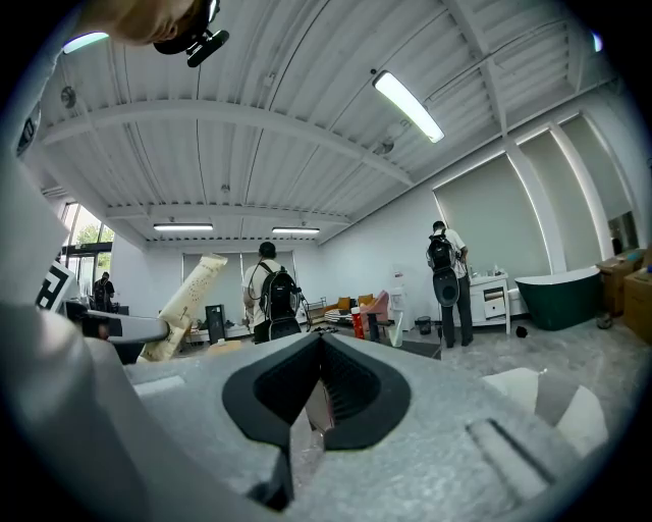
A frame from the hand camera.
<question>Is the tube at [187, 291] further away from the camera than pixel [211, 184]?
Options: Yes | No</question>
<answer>No</answer>
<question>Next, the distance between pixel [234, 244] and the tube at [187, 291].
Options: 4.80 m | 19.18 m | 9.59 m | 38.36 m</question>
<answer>4.80 m</answer>
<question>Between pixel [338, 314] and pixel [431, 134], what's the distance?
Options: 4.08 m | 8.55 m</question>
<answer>4.08 m</answer>
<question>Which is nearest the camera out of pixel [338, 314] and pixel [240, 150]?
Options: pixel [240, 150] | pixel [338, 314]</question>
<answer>pixel [240, 150]</answer>
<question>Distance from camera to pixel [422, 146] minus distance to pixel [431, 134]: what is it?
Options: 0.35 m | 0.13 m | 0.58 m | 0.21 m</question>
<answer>0.58 m</answer>
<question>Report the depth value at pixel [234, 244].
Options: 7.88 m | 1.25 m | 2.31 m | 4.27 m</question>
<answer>4.27 m</answer>
